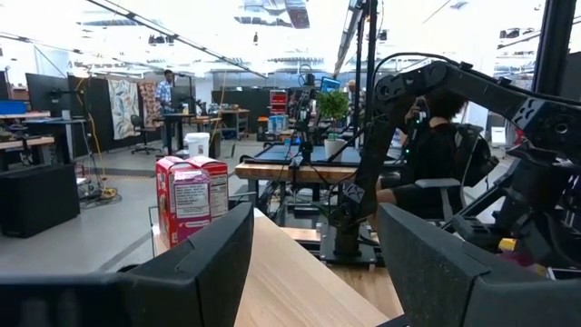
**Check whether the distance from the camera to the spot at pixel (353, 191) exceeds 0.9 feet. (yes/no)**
yes

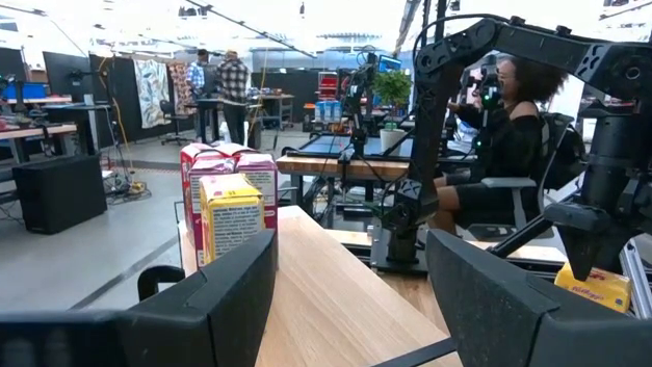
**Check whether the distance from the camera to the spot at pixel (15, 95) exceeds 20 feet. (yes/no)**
no

